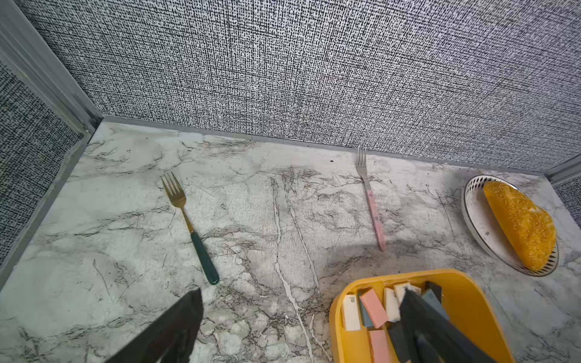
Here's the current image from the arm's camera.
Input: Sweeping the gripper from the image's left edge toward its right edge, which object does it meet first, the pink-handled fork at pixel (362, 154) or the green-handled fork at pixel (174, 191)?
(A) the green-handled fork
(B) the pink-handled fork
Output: (A) the green-handled fork
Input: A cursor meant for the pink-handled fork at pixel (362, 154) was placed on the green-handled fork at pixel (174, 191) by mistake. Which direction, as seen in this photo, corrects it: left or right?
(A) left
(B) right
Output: (B) right
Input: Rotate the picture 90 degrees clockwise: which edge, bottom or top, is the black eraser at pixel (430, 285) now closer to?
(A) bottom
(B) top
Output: (A) bottom
